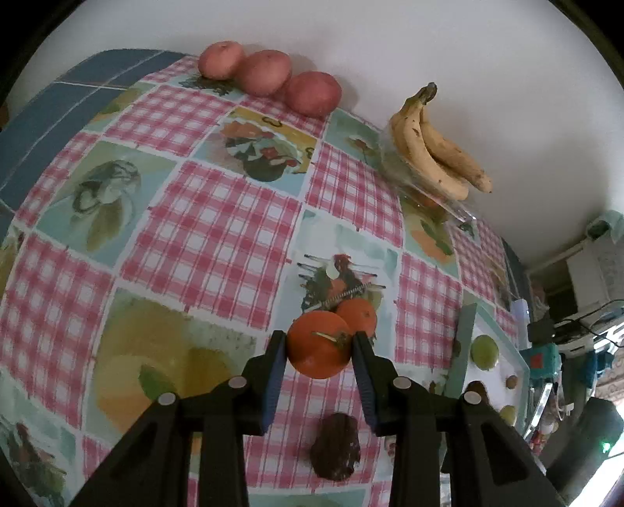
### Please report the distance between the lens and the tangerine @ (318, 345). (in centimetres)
10.5

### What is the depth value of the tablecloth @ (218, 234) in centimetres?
17.9

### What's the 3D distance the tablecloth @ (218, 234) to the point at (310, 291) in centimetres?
8.8

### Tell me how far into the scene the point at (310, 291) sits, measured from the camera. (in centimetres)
19.9

